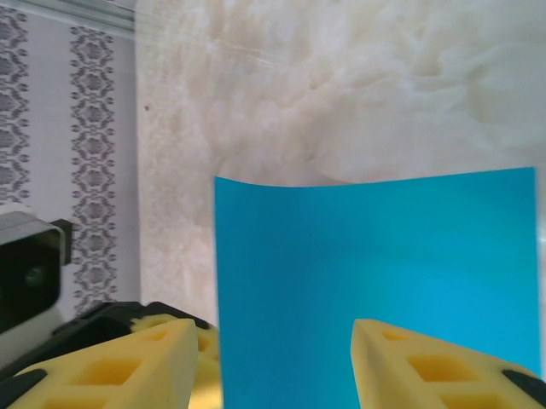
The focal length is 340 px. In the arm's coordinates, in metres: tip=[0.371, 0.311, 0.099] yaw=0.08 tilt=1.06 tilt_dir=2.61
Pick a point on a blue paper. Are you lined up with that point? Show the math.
Blue paper: pixel (431, 256)
Spot straight below the gripper: (445, 297)
Gap right in the image ≈ -0.006 m
Gap up in the image ≈ 0.018 m
Image right, in the arm's axes = (cos(yaw), sin(yaw)) = (cos(0.08), sin(0.08)) = (0.997, 0.080)
Image up, in the arm's axes = (-sin(yaw), cos(yaw)) = (-0.080, 0.997)
Move = gap right * image right + gap up * image up = -0.006 * (0.997, 0.080) + 0.018 * (-0.080, 0.997) = (-0.007, 0.017) m
Goal = tip + move = (0.371, 0.311) + (-0.007, 0.017) = (0.364, 0.328) m
Length of the move = sqrt((-0.007)^2 + 0.017^2) = 0.018 m
Lined up (within 0.02 m)? 0.018 < 0.02, so yes
